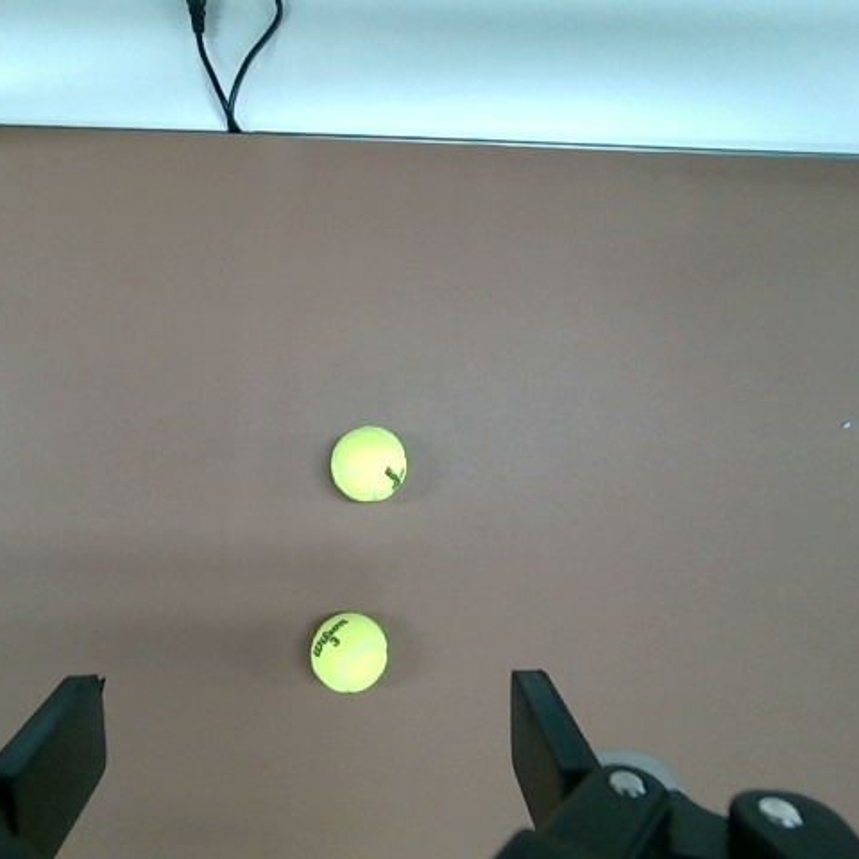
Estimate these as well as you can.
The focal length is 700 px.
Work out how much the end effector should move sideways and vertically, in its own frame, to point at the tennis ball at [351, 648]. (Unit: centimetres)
right 1.3, then down 17.2
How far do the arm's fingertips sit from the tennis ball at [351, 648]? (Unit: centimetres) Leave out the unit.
44.1
